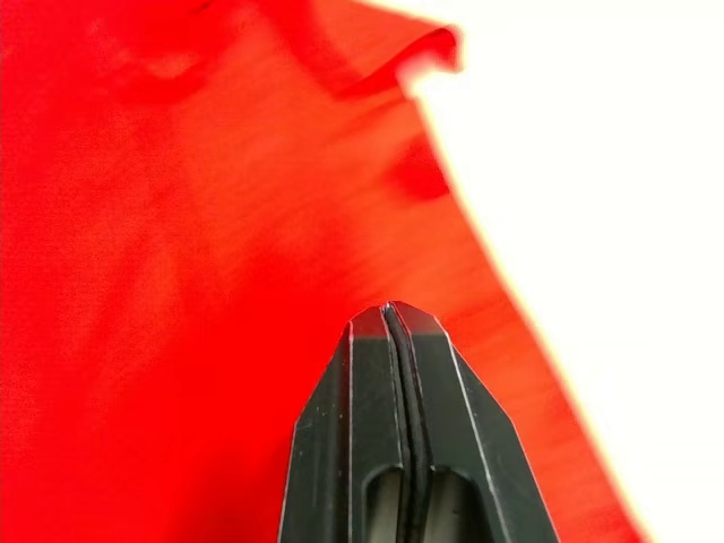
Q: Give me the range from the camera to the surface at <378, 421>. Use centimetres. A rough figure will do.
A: 6 centimeters
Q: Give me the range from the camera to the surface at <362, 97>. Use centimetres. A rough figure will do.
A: 16 centimeters
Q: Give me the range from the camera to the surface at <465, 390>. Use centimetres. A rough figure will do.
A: 7 centimeters
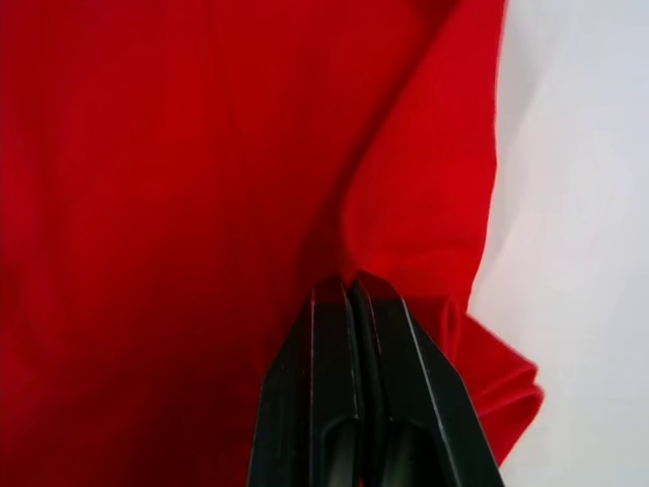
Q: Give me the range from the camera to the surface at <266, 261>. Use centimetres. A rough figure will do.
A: 11 centimeters
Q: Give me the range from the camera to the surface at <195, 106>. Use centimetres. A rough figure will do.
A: 12 centimeters
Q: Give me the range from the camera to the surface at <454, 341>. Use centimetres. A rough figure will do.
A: 9 centimeters
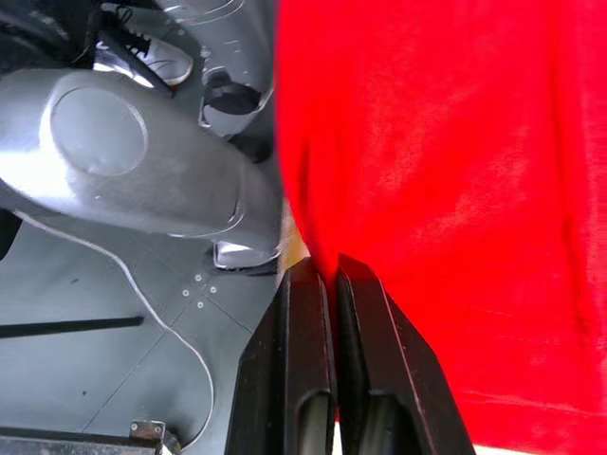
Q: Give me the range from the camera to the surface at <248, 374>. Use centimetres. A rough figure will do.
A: 6 centimeters
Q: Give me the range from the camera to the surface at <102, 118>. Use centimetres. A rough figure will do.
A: 23 centimeters
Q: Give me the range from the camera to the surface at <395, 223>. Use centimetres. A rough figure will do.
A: 11 centimeters
